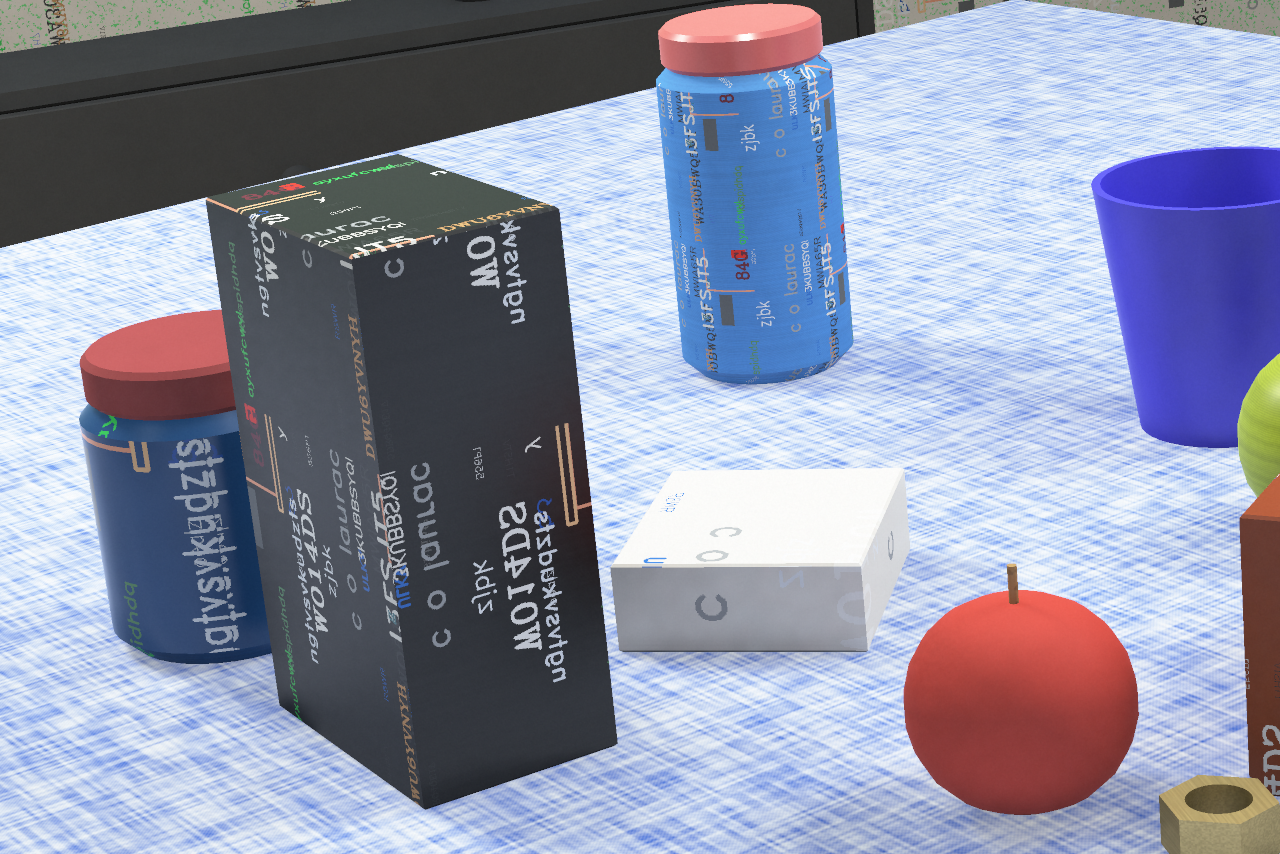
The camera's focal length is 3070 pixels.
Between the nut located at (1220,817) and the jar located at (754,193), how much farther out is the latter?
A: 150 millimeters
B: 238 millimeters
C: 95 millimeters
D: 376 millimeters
D

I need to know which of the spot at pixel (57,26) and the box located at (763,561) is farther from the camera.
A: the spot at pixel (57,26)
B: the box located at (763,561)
A

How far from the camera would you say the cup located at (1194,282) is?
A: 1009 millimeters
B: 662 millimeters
A

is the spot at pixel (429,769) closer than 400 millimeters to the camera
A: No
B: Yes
A

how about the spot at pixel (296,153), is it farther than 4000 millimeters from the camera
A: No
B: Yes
A

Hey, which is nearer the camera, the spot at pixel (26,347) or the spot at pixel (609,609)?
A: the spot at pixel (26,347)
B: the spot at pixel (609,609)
B

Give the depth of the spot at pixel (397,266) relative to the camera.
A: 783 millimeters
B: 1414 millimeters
A

